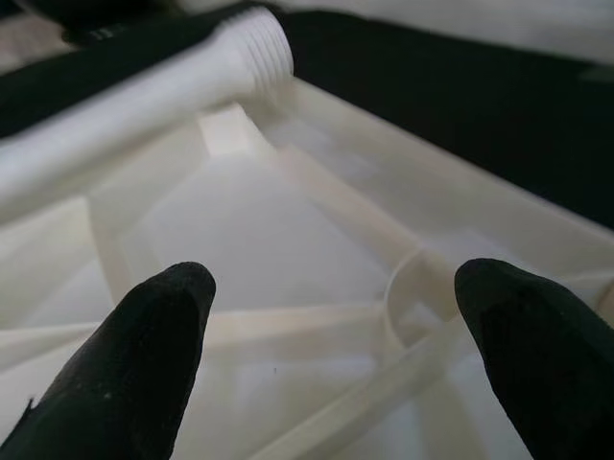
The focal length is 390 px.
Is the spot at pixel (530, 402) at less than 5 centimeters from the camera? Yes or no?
no
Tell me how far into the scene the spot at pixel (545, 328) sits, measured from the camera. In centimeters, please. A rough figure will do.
roughly 7 centimeters
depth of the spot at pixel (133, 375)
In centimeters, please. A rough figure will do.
roughly 6 centimeters
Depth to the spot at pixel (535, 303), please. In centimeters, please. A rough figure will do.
roughly 7 centimeters
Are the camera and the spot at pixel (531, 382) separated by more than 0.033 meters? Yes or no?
yes
